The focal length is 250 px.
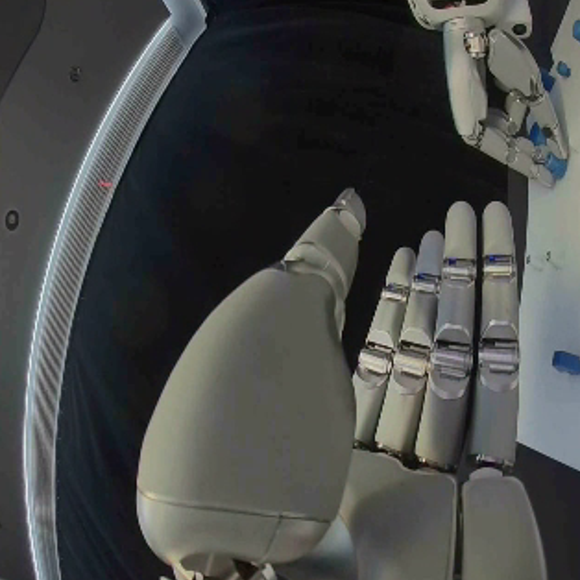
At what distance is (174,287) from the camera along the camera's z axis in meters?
0.76

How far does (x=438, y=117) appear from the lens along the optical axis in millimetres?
589

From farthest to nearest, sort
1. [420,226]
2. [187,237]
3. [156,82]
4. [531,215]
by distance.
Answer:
[156,82] → [187,237] → [420,226] → [531,215]

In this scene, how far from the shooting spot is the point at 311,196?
0.67 metres

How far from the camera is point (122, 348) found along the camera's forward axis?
78.5 cm

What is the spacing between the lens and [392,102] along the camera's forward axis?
65.1 centimetres

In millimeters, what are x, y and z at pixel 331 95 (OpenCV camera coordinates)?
(122, -511, 734)

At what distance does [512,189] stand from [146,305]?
96.8 cm

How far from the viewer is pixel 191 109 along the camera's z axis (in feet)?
3.23

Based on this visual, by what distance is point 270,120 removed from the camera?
0.79 meters

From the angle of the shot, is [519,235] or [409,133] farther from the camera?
[409,133]

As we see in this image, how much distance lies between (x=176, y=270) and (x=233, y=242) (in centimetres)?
21.4

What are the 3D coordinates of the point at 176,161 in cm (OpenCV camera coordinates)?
(-45.4, -40.2, 91.3)

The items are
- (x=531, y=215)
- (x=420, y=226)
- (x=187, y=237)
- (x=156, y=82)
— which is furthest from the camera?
(x=156, y=82)

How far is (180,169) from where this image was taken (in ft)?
2.92

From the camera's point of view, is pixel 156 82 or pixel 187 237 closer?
pixel 187 237

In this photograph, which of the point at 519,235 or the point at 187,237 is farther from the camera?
the point at 187,237

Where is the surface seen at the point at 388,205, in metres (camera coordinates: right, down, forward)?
(0.243, -0.171, 0.590)

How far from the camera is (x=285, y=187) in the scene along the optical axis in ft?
2.31

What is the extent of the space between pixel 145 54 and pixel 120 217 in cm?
71.4

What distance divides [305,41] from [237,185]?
0.60m

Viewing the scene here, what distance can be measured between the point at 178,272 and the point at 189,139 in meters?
0.47

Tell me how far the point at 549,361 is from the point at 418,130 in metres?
0.63
